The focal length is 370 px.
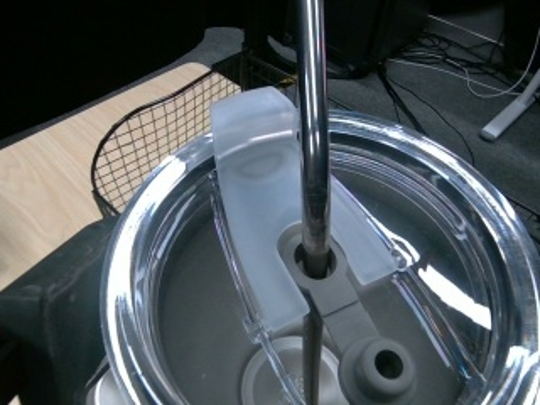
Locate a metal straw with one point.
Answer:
[311,127]

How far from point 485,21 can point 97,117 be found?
2.121 metres

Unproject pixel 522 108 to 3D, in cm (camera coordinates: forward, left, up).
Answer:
(162.6, -114.8, 42.6)

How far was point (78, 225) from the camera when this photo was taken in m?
0.440

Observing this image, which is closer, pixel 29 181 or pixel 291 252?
pixel 291 252

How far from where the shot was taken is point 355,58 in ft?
5.647

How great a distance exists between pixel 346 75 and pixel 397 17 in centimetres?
33.5

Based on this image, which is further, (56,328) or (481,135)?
(481,135)

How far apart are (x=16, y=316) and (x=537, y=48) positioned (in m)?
2.131

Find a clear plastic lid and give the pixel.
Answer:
[328,279]

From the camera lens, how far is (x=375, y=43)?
1.637 meters

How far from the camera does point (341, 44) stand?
1.720 meters

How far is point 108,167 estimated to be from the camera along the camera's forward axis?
1.631ft

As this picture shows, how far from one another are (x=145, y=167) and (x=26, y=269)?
0.600 ft

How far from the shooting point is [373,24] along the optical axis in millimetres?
1578

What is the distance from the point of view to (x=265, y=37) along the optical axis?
1624 mm

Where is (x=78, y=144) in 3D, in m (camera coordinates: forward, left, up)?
(0.525, 0.271, 0.083)

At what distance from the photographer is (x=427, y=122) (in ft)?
5.196

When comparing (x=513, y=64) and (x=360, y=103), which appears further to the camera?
(x=513, y=64)
